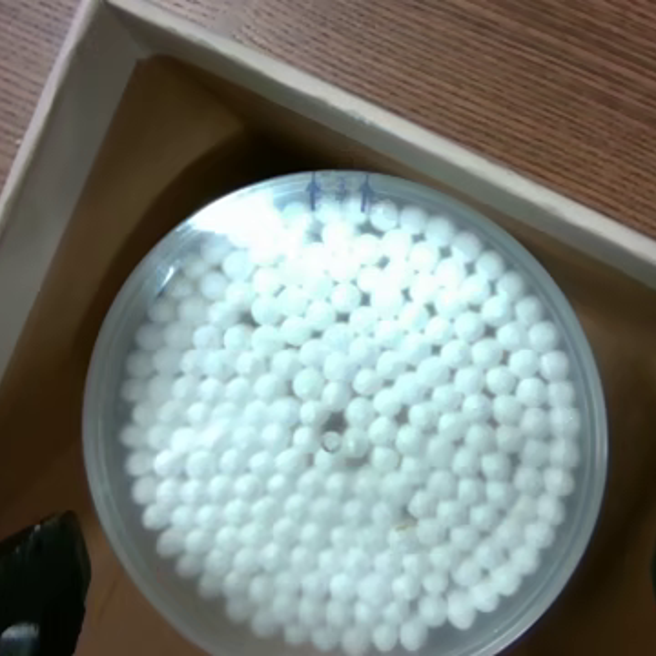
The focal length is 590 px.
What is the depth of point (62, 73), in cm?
6.8
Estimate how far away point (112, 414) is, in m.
0.092
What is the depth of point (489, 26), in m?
0.161
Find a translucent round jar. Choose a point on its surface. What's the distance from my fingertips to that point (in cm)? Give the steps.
Where the fingertips would meet: at (383, 543), depth ≈ 9.5 cm
Translucent round jar: at (343, 412), depth ≈ 9.0 cm
Forward = object depth - fingertip depth = 9.0 - 9.5 = -0.5 cm
Right of the fingertips ≈ -0.6 cm
Down from the fingertips ≈ -2.2 cm
Distance = √(forward² + right² + down²) = √((-0.5)² + (-0.6)² + (-2.2)²) = 2.3 cm
